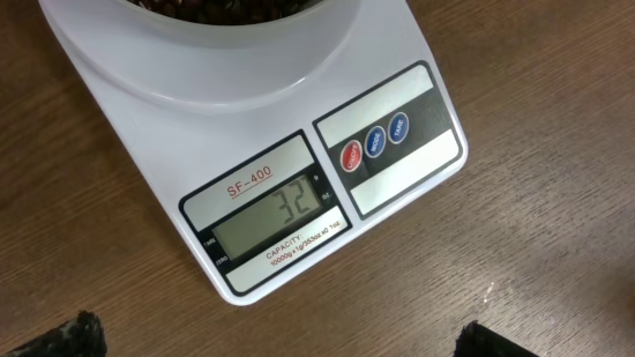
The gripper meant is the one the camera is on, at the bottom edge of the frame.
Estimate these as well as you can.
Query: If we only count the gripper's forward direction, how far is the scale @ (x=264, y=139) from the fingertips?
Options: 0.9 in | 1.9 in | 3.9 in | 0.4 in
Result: 3.9 in
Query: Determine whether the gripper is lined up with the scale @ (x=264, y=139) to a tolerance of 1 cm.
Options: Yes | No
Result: No
